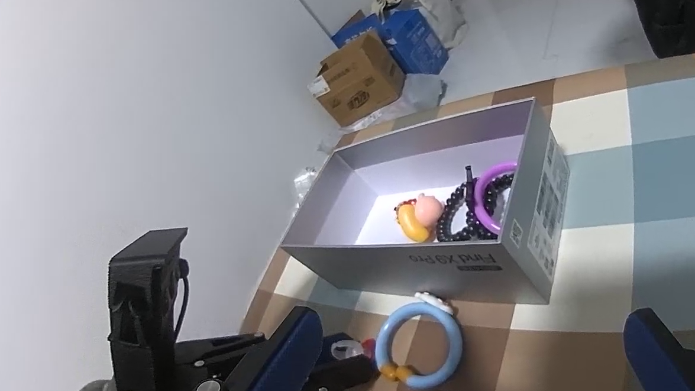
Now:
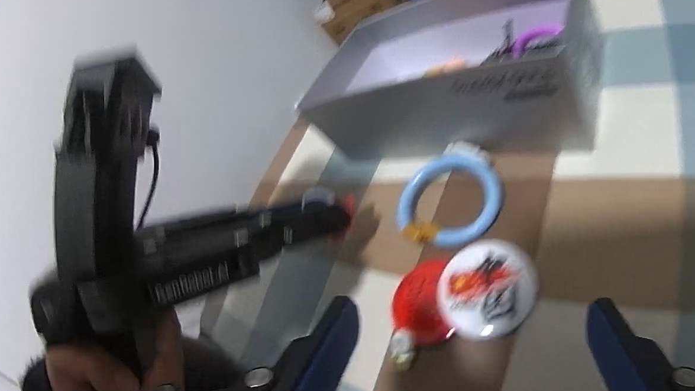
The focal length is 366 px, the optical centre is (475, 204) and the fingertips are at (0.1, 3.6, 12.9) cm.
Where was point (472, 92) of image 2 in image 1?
[428, 262]
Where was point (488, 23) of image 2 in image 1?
[455, 154]
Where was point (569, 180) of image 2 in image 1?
[525, 331]
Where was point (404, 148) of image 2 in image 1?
[380, 285]
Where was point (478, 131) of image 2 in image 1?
[441, 285]
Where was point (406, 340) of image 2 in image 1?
out of view
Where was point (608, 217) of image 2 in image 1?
[555, 375]
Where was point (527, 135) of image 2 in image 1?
[485, 290]
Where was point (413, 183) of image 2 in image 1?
[388, 323]
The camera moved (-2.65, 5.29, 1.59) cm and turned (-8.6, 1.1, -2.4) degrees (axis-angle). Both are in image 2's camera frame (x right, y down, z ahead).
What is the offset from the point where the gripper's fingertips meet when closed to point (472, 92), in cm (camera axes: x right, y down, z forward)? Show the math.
Match in image 1: (428, 262)
Lens distortion: small
With the camera's turn undone = (428, 262) rotated by (8.6, -1.1, 2.4) degrees = (420, 205)
Disparity in y = 205 - 92 = 113 px
Pixels from centre = 205 - 204 = 1 px
Depth = (focal length × move down - pixels from centre × move ahead) / disparity = (366 × 5.29 - 1 × 1.59) / 113 = (1936.14 - 1.59) / 113 = 1934.55 / 113 = 17.1 cm
Right of the camera = (x - centre x) × depth / focal length = (472 - 475) × 17.1 / 366 = -0.1 cm
Down from the camera = (y - centre y) × depth / focal length = (92 - 204) × 17.1 / 366 = -5.2 cm
Offset = (right, down, depth) - fingertips = (-0.1, -5.2, 17.1) - (0.1, 3.6, 12.9) = (-0.2, -8.8, 4.2) cm
Between the fingers? no
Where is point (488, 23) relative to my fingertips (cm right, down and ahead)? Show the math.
Match in image 1: (455, 154)
Lens distortion: too large to triangulate
Depth by eye ≈ 23.2 cm
Right of the camera ≈ 0.9 cm
Down from the camera ≈ -12.6 cm
Offset = (right, down, depth) - fingertips = (0.9, -12.6, 23.2) - (0.1, 3.6, 12.9) = (0.8, -16.2, 10.3) cm
Between the fingers? no
